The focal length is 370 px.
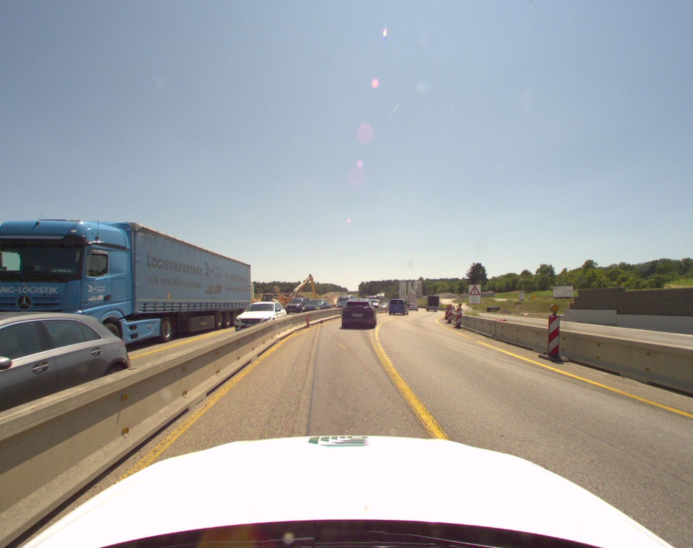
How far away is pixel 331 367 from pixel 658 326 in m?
51.5

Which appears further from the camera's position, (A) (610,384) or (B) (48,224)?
(B) (48,224)

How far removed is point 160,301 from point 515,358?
11.8 m

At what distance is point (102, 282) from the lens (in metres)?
9.68

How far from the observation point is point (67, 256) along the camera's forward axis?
10.3 meters

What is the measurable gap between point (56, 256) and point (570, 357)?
14.5m

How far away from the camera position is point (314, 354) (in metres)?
9.97

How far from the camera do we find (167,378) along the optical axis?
4523mm

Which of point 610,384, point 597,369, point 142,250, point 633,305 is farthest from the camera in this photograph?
point 633,305

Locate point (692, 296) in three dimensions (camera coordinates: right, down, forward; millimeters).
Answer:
(36713, 2494, 40414)

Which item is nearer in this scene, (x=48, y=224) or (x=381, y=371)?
(x=381, y=371)

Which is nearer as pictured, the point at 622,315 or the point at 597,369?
the point at 597,369

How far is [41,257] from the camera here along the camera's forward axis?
10.2 meters

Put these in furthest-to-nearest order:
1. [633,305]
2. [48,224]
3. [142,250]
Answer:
[633,305] → [142,250] → [48,224]

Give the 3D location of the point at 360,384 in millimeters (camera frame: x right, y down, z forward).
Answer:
(226, 1917, 6322)

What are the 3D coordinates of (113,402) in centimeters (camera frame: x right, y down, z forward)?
(-224, 121, 335)

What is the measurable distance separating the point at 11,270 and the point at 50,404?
9033 millimetres

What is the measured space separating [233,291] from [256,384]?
15.5m

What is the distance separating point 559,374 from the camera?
782 cm

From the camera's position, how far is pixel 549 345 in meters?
10.2

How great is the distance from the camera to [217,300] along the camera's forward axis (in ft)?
60.5

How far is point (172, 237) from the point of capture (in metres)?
14.0

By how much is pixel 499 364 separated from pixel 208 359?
676 centimetres
